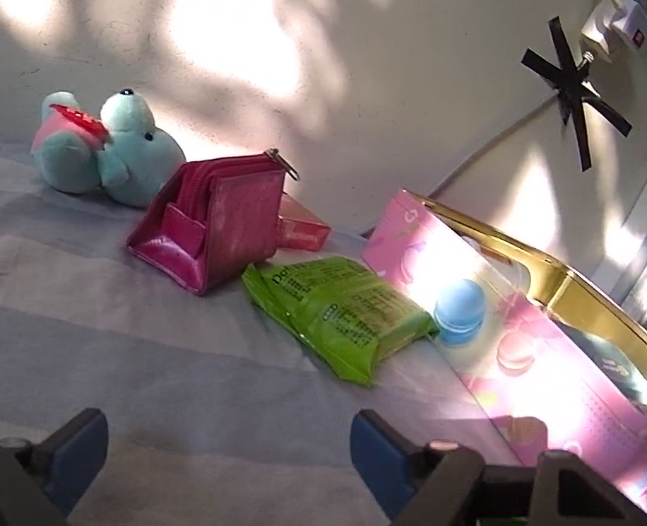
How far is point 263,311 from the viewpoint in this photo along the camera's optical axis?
0.291m

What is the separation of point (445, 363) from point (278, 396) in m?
0.160

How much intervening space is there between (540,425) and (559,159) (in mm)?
418

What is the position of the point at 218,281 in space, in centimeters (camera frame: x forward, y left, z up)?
(28.7, 5.8, -1.0)

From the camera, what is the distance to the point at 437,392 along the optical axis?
0.306 m

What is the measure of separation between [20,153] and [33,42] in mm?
93

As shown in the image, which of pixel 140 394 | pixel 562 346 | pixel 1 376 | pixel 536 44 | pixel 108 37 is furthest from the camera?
pixel 536 44

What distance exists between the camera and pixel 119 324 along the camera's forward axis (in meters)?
0.219

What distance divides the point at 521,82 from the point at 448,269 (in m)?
0.274

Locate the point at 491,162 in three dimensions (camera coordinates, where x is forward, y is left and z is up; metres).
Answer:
(0.560, -0.189, 0.112)

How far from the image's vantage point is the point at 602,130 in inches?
23.64

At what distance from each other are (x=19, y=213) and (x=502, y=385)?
0.305 m

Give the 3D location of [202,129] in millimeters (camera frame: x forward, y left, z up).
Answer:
(433, 100, 115)

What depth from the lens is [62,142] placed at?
0.275 m

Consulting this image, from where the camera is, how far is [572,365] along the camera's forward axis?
27.3 centimetres

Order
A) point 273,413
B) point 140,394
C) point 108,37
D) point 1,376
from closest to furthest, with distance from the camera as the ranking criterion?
point 1,376
point 140,394
point 273,413
point 108,37

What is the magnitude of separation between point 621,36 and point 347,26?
0.312 m

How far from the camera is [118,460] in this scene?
15.5cm

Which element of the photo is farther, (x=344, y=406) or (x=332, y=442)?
(x=344, y=406)

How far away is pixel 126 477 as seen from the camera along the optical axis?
0.497 ft

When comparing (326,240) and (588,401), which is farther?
(326,240)

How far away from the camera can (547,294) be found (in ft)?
2.047

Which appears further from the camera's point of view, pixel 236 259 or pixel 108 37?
pixel 108 37
